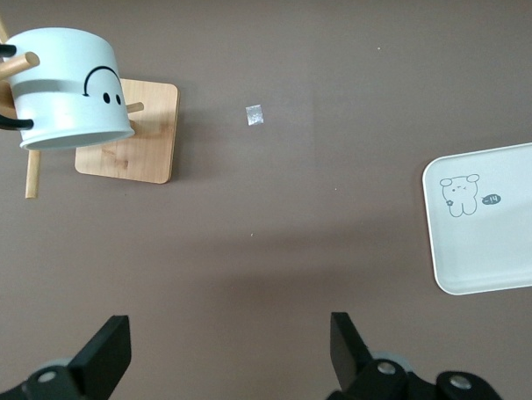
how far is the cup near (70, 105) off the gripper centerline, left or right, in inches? 5.4 inches left
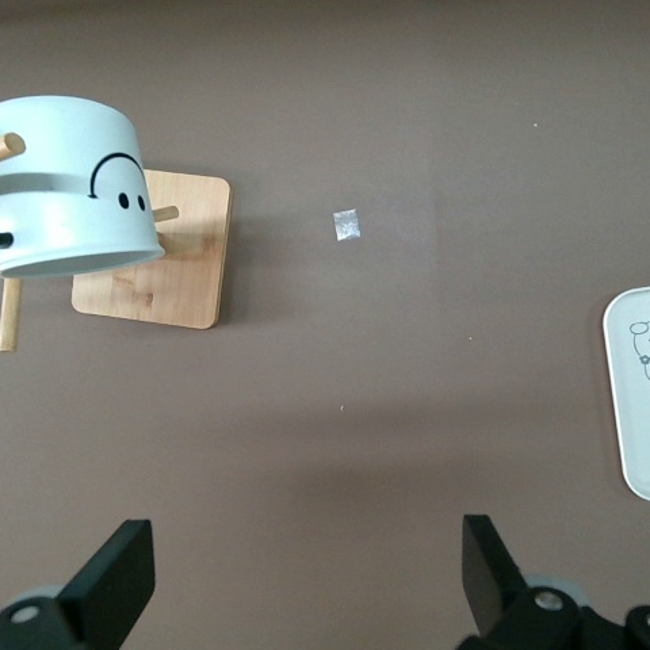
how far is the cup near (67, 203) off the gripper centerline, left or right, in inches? 5.4 inches left
